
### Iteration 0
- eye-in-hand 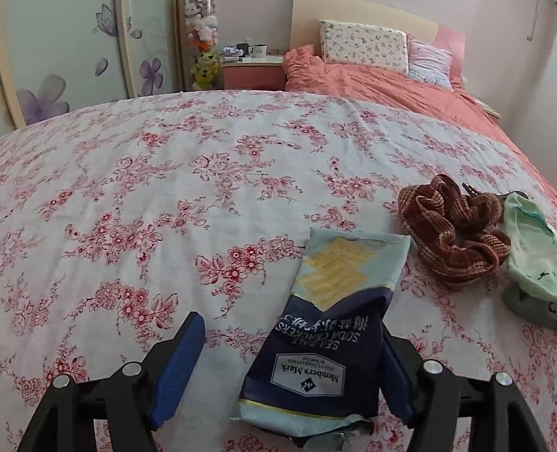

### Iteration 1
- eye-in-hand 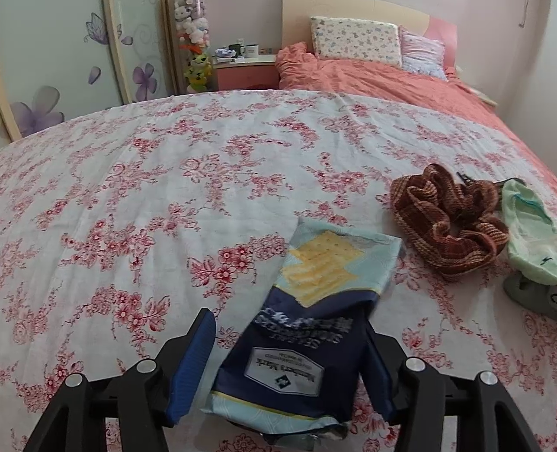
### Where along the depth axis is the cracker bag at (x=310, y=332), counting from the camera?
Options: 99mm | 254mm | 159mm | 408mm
99mm

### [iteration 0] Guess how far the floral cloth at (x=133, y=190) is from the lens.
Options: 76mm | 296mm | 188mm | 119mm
188mm

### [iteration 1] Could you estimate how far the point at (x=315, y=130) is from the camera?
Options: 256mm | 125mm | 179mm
256mm

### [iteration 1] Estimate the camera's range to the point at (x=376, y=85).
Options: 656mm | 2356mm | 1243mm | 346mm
1243mm

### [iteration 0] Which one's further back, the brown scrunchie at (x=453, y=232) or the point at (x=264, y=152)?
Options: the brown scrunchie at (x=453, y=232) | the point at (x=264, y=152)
the point at (x=264, y=152)

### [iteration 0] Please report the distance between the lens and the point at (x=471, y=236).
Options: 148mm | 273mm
148mm

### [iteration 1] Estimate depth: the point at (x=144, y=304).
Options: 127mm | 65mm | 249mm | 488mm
127mm

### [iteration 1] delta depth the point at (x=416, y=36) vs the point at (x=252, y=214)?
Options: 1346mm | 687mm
1346mm

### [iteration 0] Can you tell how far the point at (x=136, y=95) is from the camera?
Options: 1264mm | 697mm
1264mm

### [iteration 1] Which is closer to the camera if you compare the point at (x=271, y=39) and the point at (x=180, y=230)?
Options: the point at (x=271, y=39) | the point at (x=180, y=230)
the point at (x=180, y=230)

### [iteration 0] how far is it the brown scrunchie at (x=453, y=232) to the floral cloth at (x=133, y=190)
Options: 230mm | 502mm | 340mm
230mm

